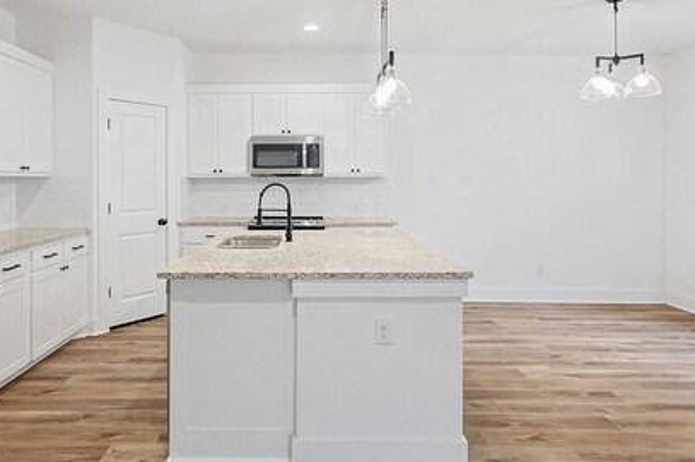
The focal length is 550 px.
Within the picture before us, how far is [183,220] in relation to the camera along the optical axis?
536 centimetres

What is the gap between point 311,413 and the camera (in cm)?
257

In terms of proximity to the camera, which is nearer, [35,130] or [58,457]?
[58,457]

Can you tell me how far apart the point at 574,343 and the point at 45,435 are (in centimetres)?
384

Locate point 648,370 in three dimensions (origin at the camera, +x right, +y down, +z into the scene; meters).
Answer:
(2.05, 0.95, 4.04)

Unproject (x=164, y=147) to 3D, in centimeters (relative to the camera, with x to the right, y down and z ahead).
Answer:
(-175, -80, 503)

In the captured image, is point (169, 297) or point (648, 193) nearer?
point (169, 297)

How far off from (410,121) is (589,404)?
3.40 meters

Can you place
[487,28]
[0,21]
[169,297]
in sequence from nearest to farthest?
[169,297], [0,21], [487,28]

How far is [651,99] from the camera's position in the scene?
6.05 m

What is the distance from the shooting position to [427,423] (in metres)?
2.60

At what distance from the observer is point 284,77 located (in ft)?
18.7

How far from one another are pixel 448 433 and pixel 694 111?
4.74 meters

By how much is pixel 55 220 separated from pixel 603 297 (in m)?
5.51

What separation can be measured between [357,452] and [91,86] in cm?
354

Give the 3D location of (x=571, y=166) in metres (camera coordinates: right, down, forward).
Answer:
(2.39, -0.72, 6.06)

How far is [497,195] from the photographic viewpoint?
19.9 feet

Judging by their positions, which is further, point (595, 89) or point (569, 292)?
point (569, 292)

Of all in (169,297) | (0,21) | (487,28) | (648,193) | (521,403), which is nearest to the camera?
(169,297)

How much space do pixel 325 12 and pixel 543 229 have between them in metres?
3.41

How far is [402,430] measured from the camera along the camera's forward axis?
2.59 metres

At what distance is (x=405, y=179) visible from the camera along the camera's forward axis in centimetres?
595

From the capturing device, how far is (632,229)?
6135 mm
